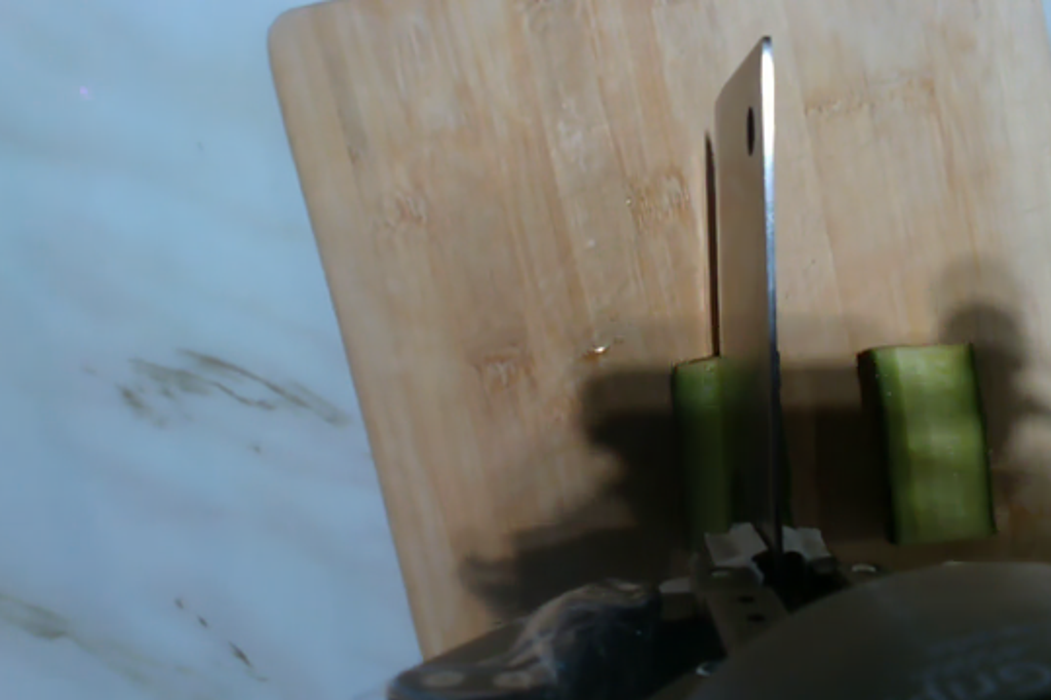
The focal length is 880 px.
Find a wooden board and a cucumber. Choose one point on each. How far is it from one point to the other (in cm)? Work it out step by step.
Wooden board: pixel (498, 117), depth ≈ 27.3 cm
Cucumber: pixel (921, 392), depth ≈ 26.3 cm
Gap across the image ≈ 15.3 cm
Depth gap = 27.3 − 26.3 = 1.0 cm
Straight-line distance = √(gap across the image² + depth gap²) = √(15.3² + 1.0²) = 15.3 cm
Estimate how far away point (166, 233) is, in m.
0.29
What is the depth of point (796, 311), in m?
0.28
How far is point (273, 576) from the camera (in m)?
0.30
